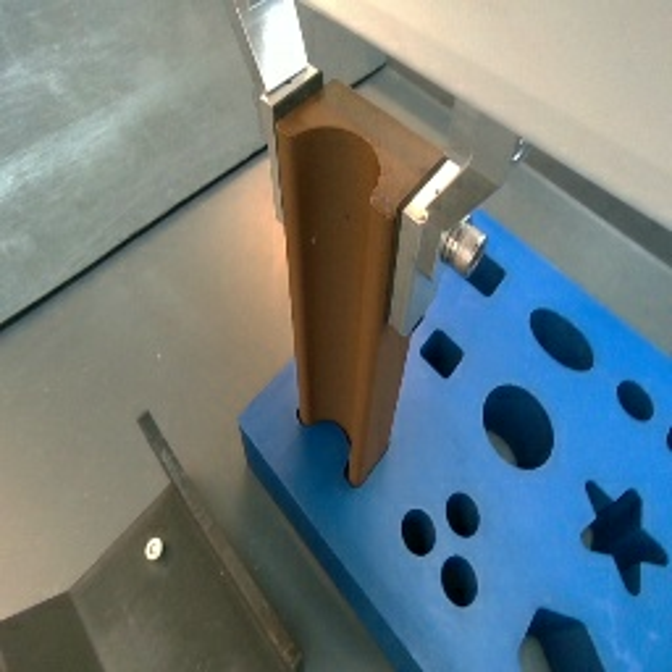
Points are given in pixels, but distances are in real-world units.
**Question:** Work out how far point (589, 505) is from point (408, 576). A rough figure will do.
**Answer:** They're about 11 centimeters apart.

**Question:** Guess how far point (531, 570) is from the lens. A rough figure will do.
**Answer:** Roughly 21 centimeters.

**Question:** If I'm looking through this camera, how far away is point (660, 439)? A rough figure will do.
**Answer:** It's roughly 25 centimeters from the lens.

